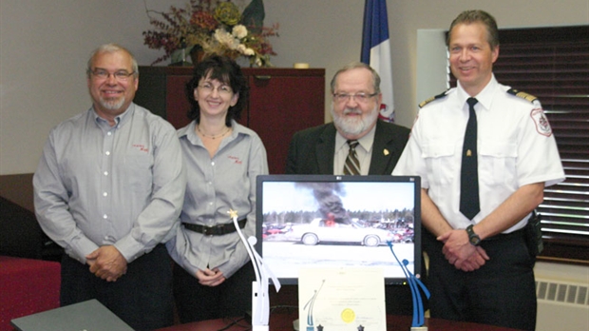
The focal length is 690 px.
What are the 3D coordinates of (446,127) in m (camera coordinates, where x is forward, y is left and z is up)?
(2.61, -0.58, 0.14)

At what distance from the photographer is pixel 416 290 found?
2064 mm

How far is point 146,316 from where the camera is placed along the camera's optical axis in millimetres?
2730

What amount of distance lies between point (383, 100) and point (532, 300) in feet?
6.57

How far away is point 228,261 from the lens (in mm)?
2707

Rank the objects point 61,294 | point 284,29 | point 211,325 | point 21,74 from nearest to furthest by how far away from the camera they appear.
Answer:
point 211,325 → point 61,294 → point 21,74 → point 284,29

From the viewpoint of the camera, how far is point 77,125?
2836 millimetres

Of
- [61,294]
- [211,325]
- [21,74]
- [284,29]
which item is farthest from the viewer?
[284,29]

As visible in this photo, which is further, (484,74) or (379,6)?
(379,6)

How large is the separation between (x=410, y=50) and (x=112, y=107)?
224cm

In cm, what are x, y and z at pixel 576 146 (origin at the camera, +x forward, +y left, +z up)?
(412, -169, 11)

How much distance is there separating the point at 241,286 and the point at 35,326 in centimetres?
100

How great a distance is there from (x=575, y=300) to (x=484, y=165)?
190 cm

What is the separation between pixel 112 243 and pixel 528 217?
1598 millimetres

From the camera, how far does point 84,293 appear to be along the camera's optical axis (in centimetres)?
273

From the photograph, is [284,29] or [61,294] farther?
[284,29]

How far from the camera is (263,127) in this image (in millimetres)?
4164

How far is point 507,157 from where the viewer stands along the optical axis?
2.49 metres

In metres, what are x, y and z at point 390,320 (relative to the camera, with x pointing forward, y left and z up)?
(2.22, -0.31, -0.50)

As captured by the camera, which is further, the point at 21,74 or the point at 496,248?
the point at 21,74

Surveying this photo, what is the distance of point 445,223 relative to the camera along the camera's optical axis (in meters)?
2.53

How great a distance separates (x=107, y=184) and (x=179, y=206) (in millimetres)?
298

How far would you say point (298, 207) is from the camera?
211cm
